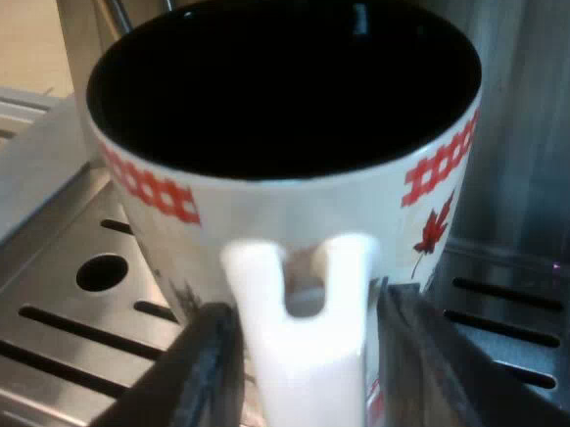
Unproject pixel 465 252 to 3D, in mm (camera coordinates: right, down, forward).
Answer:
(67, 14, 221)

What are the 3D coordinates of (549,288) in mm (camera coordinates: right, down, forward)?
(92, 26, 206)

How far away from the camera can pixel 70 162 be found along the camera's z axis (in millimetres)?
292

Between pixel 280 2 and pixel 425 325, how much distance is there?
0.356ft

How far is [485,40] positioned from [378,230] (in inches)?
3.54

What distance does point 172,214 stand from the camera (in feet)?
0.352

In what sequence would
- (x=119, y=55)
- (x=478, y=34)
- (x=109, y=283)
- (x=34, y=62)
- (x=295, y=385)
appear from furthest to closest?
(x=34, y=62) > (x=109, y=283) > (x=478, y=34) > (x=119, y=55) > (x=295, y=385)

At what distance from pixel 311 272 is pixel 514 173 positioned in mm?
107

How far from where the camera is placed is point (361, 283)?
0.373ft

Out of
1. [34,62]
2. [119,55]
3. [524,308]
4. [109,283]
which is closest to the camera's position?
[119,55]

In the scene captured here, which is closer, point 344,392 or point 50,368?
point 344,392

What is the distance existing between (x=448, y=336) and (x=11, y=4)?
0.602 meters

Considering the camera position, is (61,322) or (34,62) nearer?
(61,322)

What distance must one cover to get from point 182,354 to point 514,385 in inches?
2.07

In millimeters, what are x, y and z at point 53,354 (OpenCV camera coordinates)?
(-75, 46, 197)

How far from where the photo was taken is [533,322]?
19.6 cm

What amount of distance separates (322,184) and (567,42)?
0.105 m

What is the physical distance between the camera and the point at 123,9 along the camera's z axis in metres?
0.223

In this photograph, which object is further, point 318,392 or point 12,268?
point 12,268

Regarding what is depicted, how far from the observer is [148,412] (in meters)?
0.077

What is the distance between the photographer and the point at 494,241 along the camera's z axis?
8.58 inches

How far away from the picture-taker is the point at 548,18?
168 mm

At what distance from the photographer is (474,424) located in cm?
8.0
